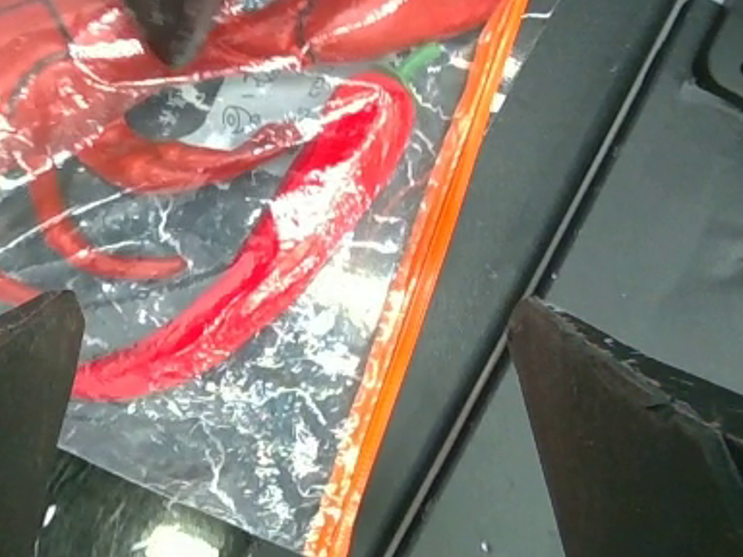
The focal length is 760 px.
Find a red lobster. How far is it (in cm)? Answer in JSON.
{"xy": [26, 76], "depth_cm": 25.9}
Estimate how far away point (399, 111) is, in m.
0.264
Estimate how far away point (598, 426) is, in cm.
10.7
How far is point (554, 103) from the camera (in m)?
0.276
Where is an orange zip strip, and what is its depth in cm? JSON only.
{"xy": [416, 275], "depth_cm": 25.9}
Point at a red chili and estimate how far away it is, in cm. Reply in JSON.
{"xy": [339, 173], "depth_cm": 26.0}
